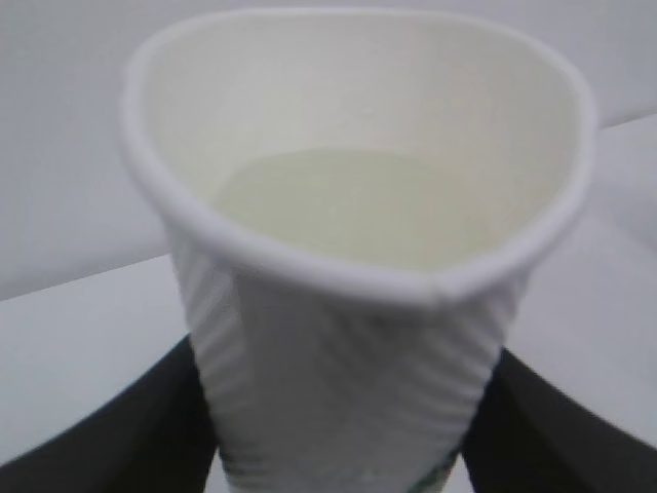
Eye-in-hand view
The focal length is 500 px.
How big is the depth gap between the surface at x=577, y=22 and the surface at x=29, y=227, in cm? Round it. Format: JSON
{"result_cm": 14}

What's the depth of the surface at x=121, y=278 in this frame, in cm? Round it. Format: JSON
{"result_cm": 39}

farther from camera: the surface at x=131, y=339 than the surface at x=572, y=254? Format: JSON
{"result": false}

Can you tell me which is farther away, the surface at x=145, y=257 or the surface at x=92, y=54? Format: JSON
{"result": "surface at x=145, y=257"}

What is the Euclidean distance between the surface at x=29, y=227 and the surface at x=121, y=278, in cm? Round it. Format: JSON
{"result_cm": 7}

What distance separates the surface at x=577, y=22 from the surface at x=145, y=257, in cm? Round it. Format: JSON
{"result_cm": 48}

